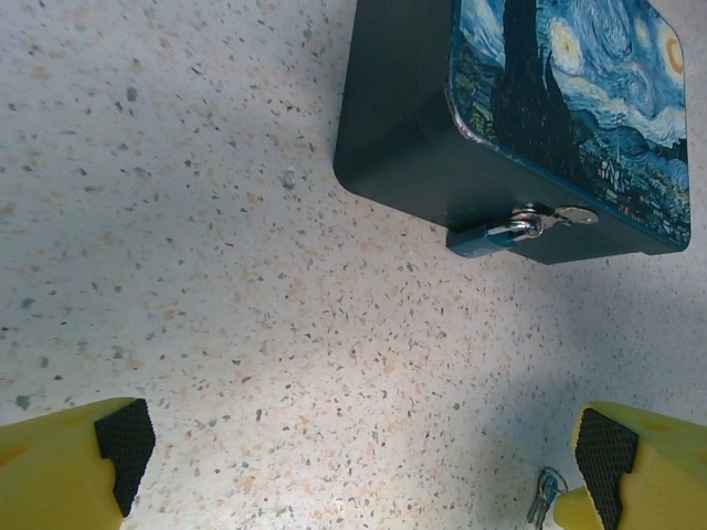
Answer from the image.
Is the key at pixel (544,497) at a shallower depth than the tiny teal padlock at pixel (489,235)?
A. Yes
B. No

B

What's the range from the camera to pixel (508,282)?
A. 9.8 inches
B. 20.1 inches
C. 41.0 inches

A

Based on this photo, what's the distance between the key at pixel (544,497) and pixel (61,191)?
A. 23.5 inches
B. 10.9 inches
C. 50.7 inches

B

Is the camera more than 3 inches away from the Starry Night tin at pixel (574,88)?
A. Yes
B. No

A

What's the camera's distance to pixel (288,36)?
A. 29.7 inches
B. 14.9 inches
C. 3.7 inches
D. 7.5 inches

D

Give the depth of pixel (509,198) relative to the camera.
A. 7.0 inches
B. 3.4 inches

A

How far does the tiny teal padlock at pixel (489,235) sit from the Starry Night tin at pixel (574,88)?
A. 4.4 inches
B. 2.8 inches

B

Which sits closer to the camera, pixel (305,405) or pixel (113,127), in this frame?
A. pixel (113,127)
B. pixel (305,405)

A

